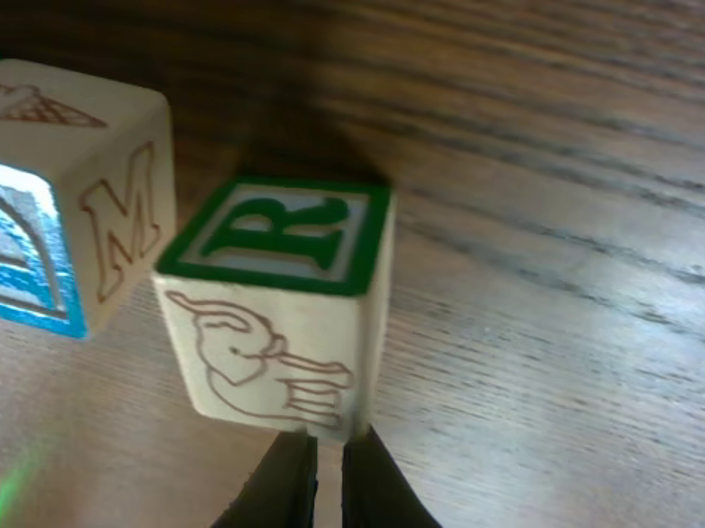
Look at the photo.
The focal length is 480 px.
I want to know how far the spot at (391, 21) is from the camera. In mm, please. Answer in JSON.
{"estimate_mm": 65}
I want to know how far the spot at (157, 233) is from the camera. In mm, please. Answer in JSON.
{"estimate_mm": 81}
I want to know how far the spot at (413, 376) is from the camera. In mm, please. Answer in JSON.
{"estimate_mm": 107}
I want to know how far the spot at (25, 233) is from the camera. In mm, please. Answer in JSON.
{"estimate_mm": 58}
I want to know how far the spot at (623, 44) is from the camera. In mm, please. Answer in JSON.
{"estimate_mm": 63}
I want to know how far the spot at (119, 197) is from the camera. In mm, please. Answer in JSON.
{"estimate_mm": 67}
